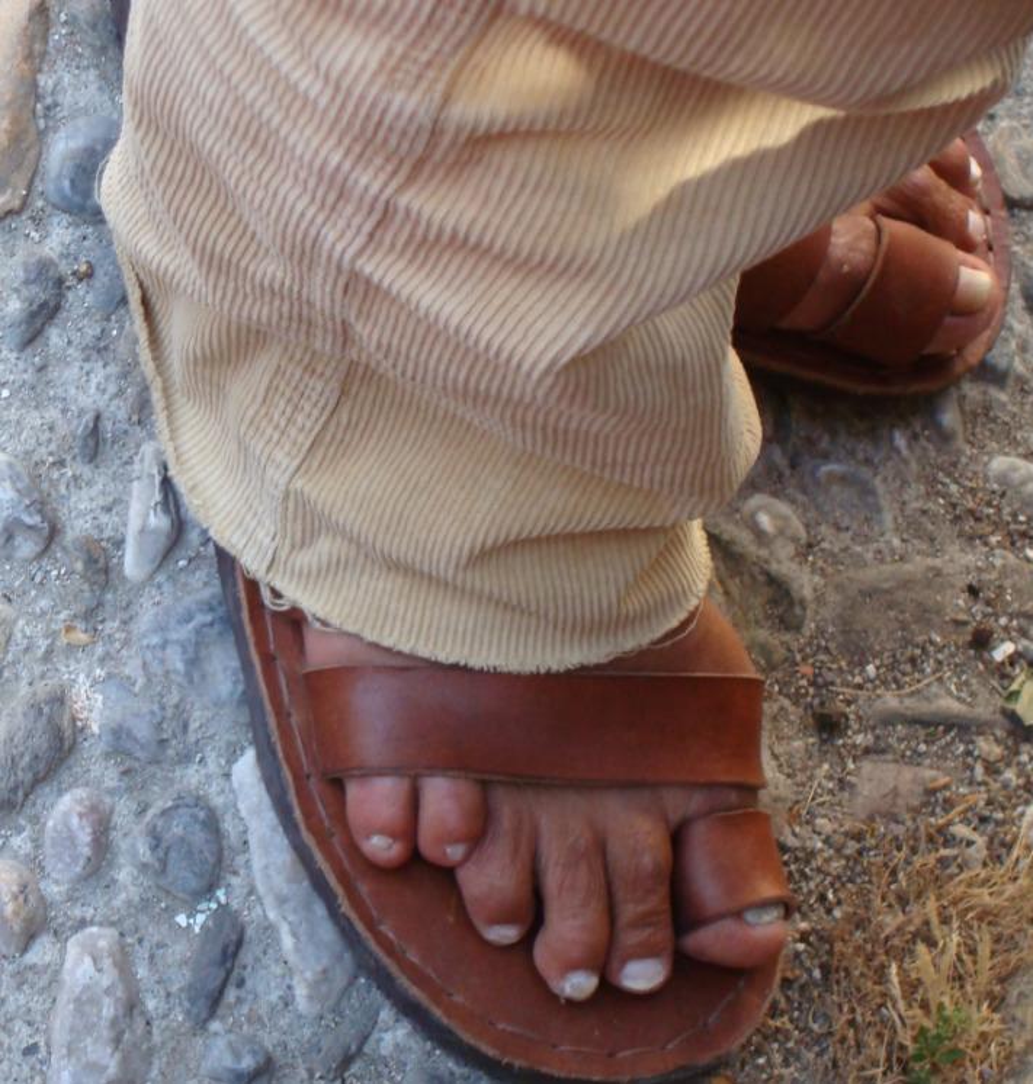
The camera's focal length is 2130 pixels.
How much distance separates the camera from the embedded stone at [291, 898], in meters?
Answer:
~0.509 m.
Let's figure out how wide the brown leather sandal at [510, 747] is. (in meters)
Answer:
~0.101 m.
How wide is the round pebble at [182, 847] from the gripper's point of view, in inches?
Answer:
~0.8 in.
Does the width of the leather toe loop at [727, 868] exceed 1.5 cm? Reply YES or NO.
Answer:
YES.
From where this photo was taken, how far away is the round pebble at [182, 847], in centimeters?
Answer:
~51.2 cm.
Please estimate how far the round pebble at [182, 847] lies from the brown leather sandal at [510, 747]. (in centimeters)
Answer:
~8.8 cm.
